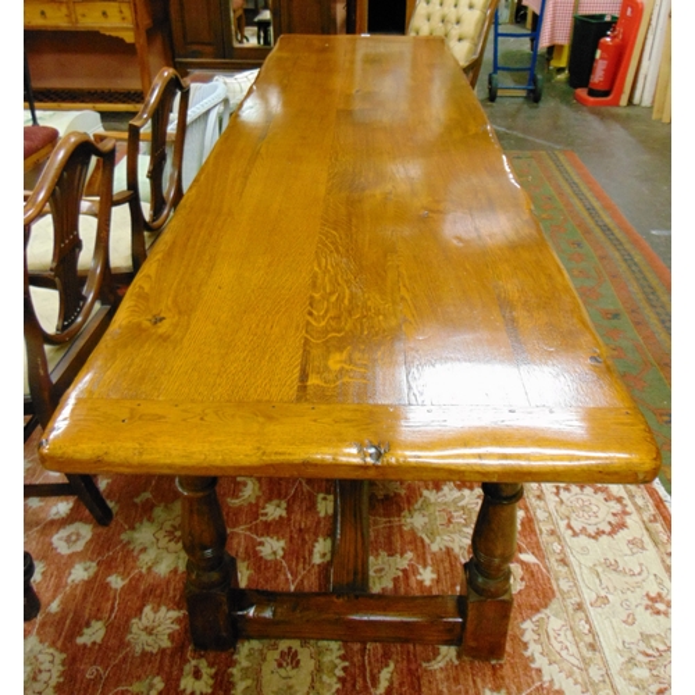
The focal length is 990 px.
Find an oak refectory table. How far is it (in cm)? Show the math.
Position in the image: (352, 341)
Edge pixels: (346, 635), (363, 41)
Apparent size = √((363 − 346)² + (635 − 41)²) = 594 px
Physical size ≈ 151.3 cm
Distance = focal length × physical size / apparent size = 990 × 151.3 / 594 = 252.2 cm
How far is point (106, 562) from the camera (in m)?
3.144
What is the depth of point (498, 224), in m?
2.794
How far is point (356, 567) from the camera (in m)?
2.822
